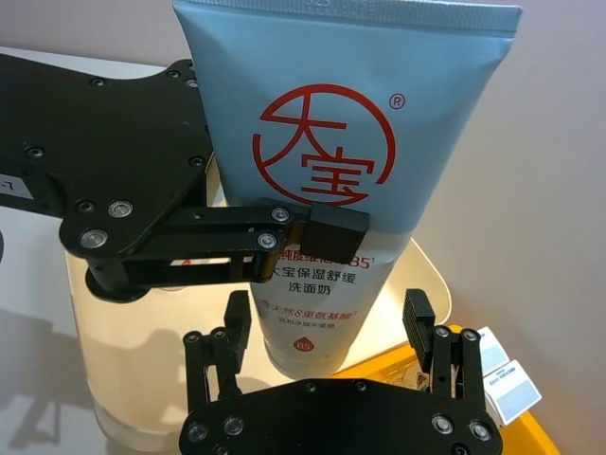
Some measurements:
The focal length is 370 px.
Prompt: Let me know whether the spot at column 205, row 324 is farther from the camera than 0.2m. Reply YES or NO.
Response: YES

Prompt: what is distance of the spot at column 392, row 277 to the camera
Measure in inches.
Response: 18.3in

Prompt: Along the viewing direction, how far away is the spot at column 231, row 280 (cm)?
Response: 11.7cm

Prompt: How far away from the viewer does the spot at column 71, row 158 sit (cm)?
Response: 10.5cm

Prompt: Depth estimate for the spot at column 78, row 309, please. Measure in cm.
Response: 26.3cm

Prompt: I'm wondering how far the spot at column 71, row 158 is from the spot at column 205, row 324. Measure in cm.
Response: 28.2cm

